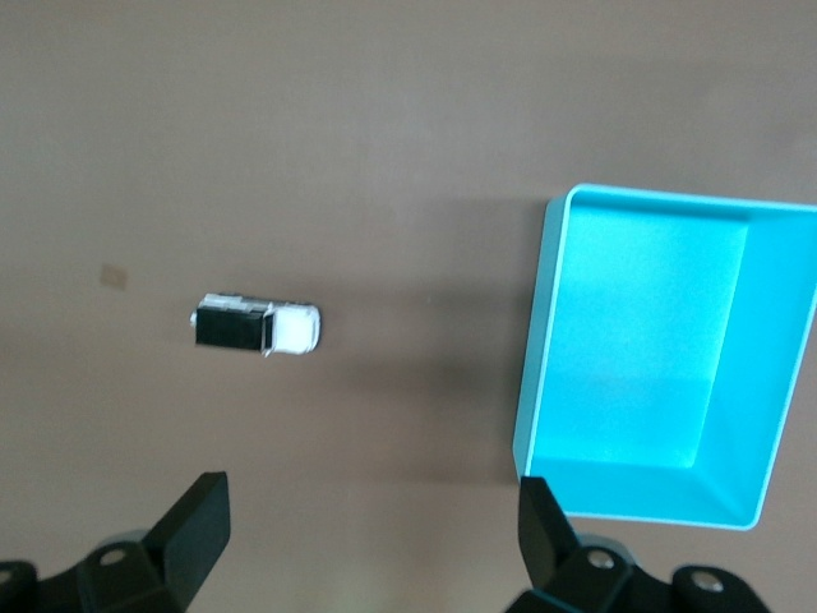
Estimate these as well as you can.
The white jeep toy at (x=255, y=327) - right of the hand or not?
No
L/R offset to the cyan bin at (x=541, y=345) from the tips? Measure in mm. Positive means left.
-139
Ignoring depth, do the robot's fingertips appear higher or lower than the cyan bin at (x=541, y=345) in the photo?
Lower
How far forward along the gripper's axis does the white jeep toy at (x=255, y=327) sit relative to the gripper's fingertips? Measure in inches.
12.3
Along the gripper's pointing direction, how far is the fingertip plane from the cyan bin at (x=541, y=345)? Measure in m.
0.310
